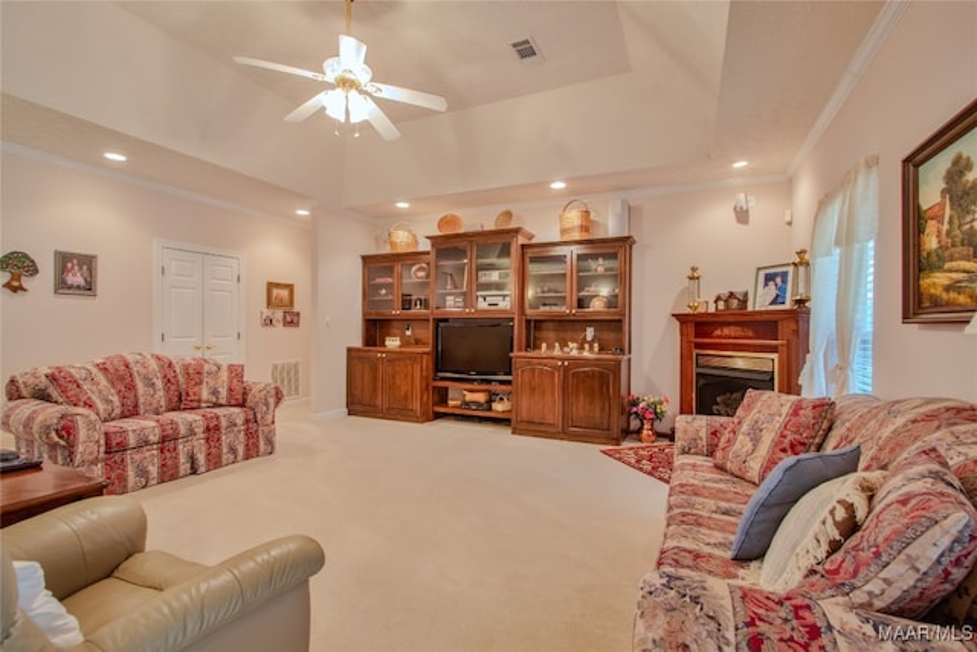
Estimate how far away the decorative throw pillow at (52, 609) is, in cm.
85.3
